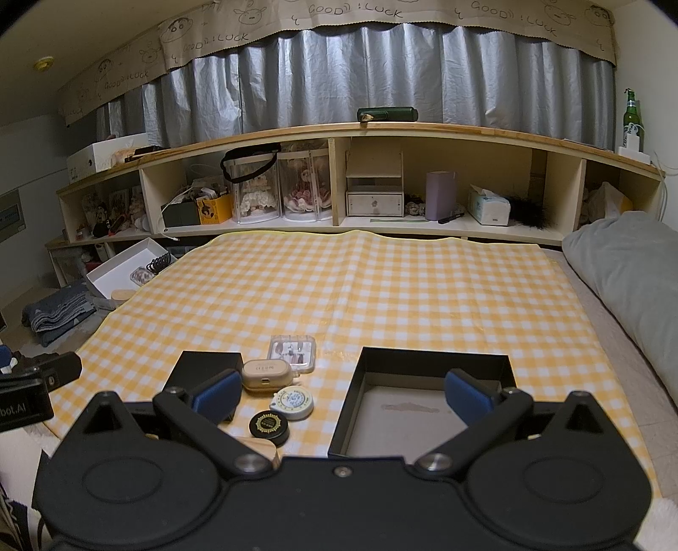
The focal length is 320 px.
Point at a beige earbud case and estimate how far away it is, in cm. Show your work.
Location: (265, 373)
Opposite edges: (267, 359), (267, 393)
Span in pixels = 393 - 359 = 34 px
True span ≈ 4.7 cm
Depth = focal length · true span / span in pixels = 320 · 4.7 / 34 = 44.2 cm
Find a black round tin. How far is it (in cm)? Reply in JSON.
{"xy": [269, 425], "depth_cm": 35.0}
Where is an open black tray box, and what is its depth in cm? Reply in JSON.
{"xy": [432, 369], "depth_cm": 39.7}
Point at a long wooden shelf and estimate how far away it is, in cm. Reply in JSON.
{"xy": [424, 131], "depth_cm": 67.5}
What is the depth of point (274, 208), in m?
0.970
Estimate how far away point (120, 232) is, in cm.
108.0
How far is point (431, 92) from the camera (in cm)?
87.2
